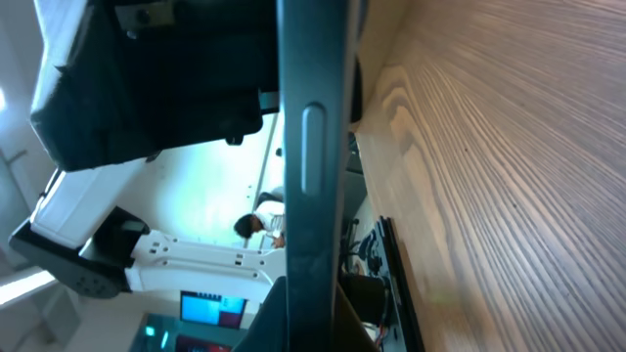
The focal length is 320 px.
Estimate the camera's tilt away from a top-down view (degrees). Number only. 81
